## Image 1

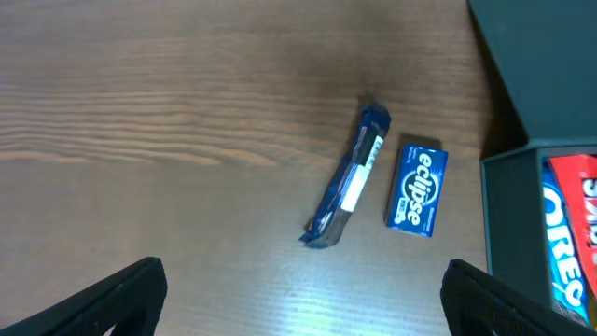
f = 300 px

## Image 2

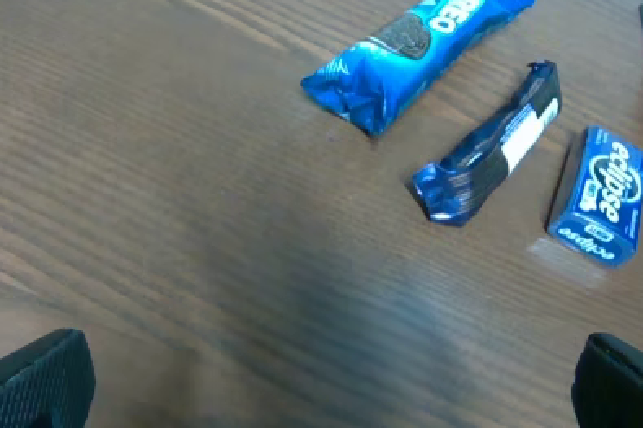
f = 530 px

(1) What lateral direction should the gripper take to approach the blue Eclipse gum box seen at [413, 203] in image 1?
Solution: right
